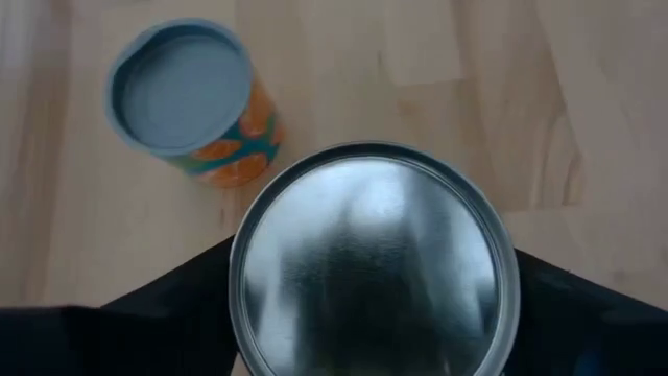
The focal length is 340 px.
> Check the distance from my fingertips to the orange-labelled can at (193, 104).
4.0 inches
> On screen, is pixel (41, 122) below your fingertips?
no
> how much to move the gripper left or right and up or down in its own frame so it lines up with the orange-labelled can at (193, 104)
2.9 inches to the left, 1.6 inches up
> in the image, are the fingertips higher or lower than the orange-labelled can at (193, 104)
lower
